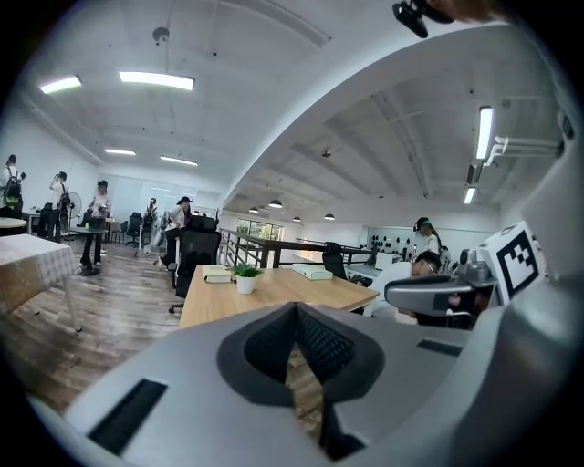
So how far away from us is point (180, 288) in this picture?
Maybe 1.048 meters.
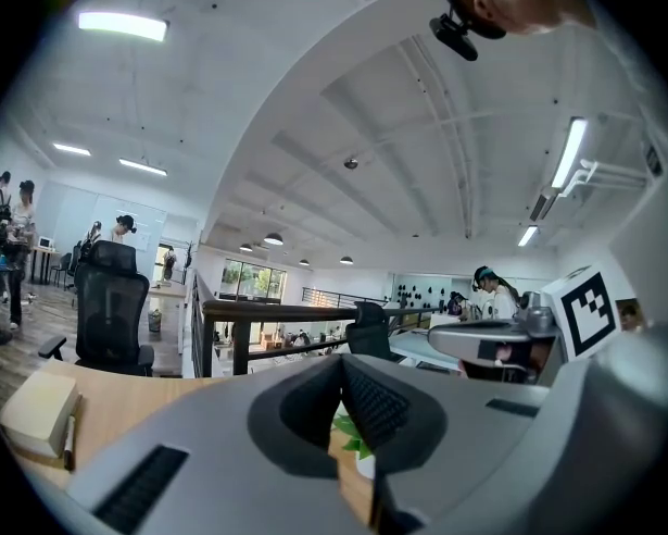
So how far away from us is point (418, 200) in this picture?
Maybe 3.714 meters.
